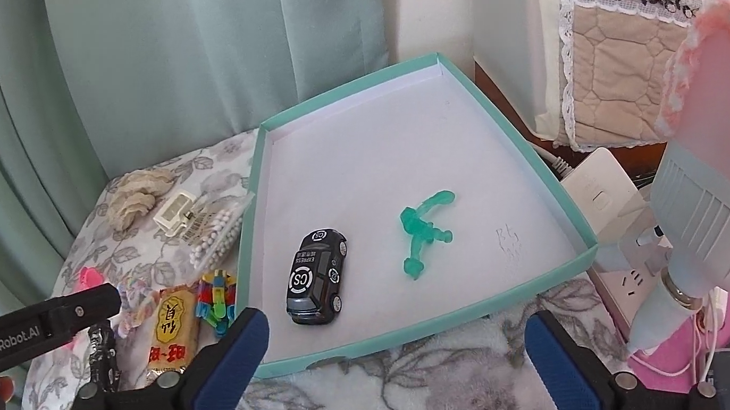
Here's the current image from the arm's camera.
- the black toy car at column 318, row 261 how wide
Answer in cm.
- approximately 3.4 centimeters
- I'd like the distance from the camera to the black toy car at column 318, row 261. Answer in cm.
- approximately 20.9 centimeters
